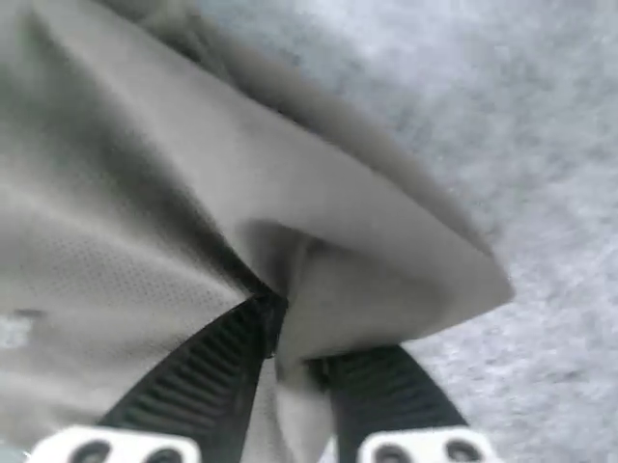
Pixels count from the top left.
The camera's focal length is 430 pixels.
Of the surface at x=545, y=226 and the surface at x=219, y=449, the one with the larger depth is the surface at x=545, y=226.
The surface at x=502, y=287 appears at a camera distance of 0.121 meters.
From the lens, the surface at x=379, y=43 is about 0.089 meters away.
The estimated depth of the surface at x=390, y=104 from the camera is 0.096 meters.
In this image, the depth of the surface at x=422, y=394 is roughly 0.090 meters.
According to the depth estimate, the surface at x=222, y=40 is 0.094 meters from the camera.
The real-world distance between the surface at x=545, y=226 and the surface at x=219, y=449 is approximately 0.092 meters.
